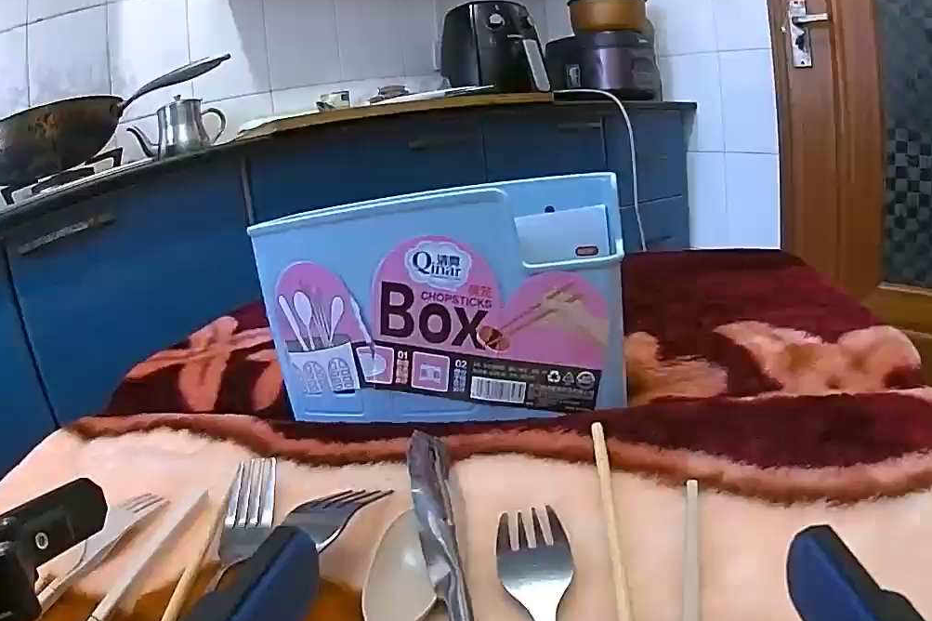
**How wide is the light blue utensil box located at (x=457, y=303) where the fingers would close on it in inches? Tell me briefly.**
I'd put it at 4.3 inches.

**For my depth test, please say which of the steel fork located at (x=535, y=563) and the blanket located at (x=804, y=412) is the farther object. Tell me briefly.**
The blanket is farther.

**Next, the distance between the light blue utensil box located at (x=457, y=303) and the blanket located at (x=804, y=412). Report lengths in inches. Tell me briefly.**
Estimated: 6.6 inches.

